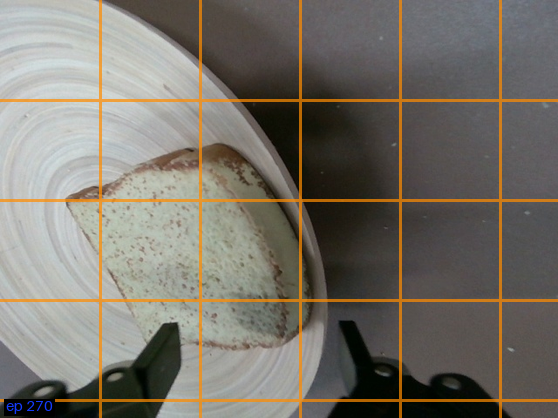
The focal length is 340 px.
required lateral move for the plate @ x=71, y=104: Left.
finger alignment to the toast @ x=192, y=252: 3.4 cm to the left, 3.7 cm up.
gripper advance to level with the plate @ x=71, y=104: 3.8 cm.
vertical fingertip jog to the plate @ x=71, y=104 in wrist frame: 11.6 cm up.
